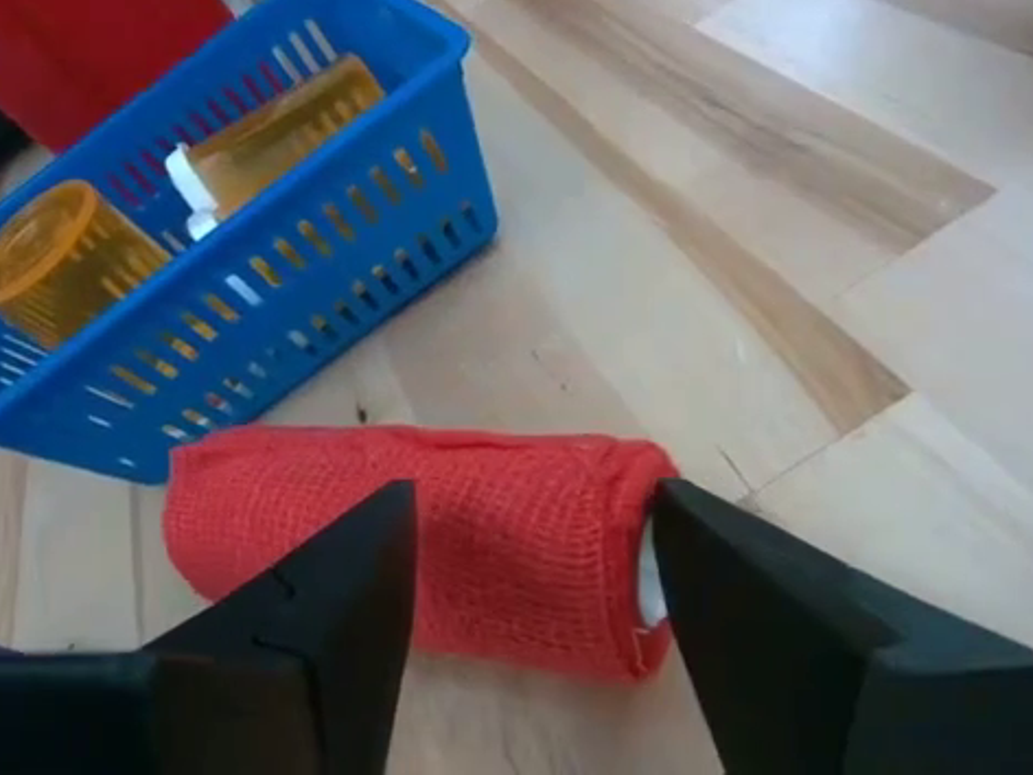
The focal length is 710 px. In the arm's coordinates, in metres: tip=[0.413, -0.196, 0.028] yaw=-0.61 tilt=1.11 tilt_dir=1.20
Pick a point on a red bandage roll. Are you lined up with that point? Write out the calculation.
Red bandage roll: at (530, 500)
Going straight down, the gripper lands at: (546, 511)
Gap right in the picture ≈ -0.003 m
Gap up in the picture ≈ 0.002 m
Picture right, in the arm's axes = (cos(yaw), sin(yaw)) = (cos(-0.61), sin(-0.61)) = (0.820, -0.573)
Picture up, in the arm's axes = (-sin(yaw), cos(yaw)) = (0.573, 0.820)
Move = gap right * picture right + gap up * picture up = -0.003 * (0.820, -0.573) + 0.002 * (0.573, 0.820) = (-0.001, 0.003) m
Goal = tip + move = (0.413, -0.196) + (-0.001, 0.003) = (0.412, -0.193) m
Distance to move = sqrt((-0.001)^2 + 0.003^2) = 0.003 m
Lined up (within 0.02 m)? 0.003 < 0.02, so yes
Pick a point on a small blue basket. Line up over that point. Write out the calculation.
Small blue basket: at (171, 371)
Going straight down, the gripper lands at: (546, 511)
Gap right in the picture ≈ -0.094 m
Gap up in the picture ≈ 0.061 m
Picture right, in the arm's axes = (cos(yaw), sin(yaw)) = (cos(-0.61), sin(-0.61)) = (0.820, -0.573)
Picture up, in the arm's axes = (-sin(yaw), cos(yaw)) = (0.573, 0.820)
Move = gap right * picture right + gap up * picture up = -0.094 * (0.820, -0.573) + 0.061 * (0.573, 0.820) = (-0.042, 0.104) m
Goal = tip + move = (0.413, -0.196) + (-0.042, 0.104) = (0.371, -0.092) m
Distance to move = sqrt((-0.042)^2 + 0.104^2) = 0.112 m
Lined up already (within 0.02 m)? 0.112 >= 0.02, so no
